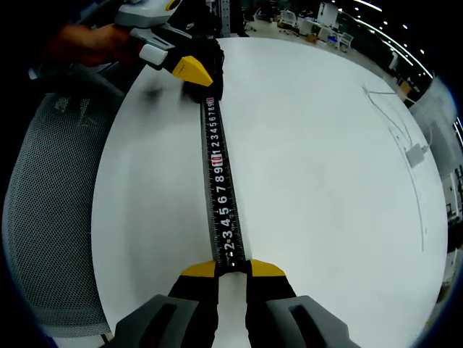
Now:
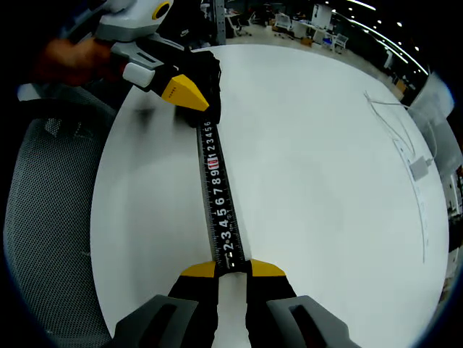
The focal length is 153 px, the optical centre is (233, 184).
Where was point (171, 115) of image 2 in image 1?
[177, 95]
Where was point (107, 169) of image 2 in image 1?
[113, 142]
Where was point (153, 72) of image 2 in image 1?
[166, 52]
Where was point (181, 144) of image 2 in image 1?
[186, 119]
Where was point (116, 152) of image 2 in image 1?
[123, 127]
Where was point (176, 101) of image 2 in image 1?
[185, 76]
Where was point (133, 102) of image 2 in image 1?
[142, 84]
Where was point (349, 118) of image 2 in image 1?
[345, 107]
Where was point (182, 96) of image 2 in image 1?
[190, 73]
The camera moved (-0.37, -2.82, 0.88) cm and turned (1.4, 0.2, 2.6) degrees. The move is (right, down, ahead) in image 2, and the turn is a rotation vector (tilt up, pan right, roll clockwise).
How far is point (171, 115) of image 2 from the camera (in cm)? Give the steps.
Same point in image 1: (177, 95)
Lens distortion: too large to triangulate
Depth ~ 18.3 cm
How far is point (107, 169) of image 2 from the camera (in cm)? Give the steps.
Same point in image 1: (113, 142)
Lens distortion: too large to triangulate
Depth ~ 15.8 cm
